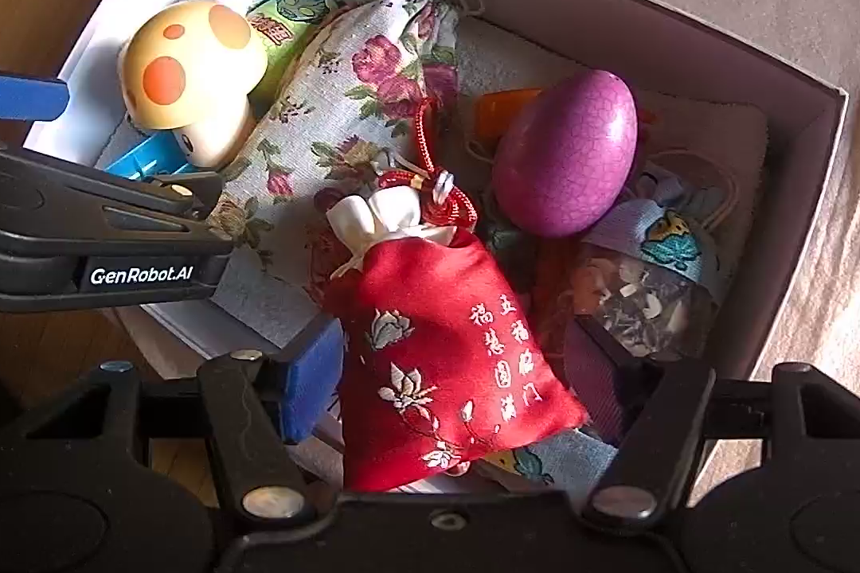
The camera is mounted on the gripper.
Prompt: Swinging the camera to the left, is the white cardboard box seen at (581, 17) lost from view earlier or later than the middle of the current shot?
A) earlier B) later
Response: A

Prompt: Which vertical edge of the frame is not the closest one to the white cardboard box seen at (581, 17), right or left?
A) right B) left
Response: B

